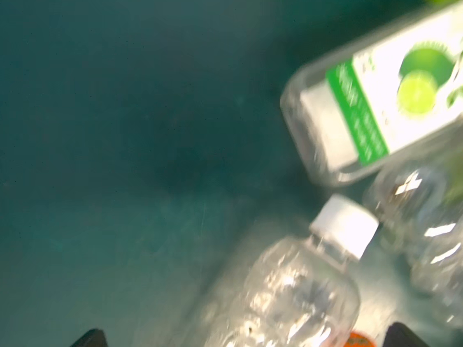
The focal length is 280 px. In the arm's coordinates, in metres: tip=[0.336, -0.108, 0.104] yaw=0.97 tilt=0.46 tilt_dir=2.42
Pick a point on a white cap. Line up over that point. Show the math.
White cap: pixel (343, 222)
Going straight down, the gripper lands at: (230, 257)
Gap right in the image ≈ 0.060 m
Gap up in the image ≈ 0.028 m
Image right, in the arm's axes = (cos(yaw), sin(yaw)) = (cos(0.97), sin(0.97)) = (0.565, 0.825)
Image up, in the arm's axes = (-sin(yaw), cos(yaw)) = (-0.825, 0.565)
Move = gap right · image right + gap up · image up = 0.060 · (0.565, 0.825) + 0.028 · (-0.825, 0.565) = (0.011, 0.065) m
Target = tip + move = (0.336, -0.108) + (0.011, 0.065) = (0.347, -0.043) m
Distance to move = √(0.011² + 0.065²) = 0.066 m
Already lined up (within 0.02 m)? 0.066 ≥ 0.02, so no
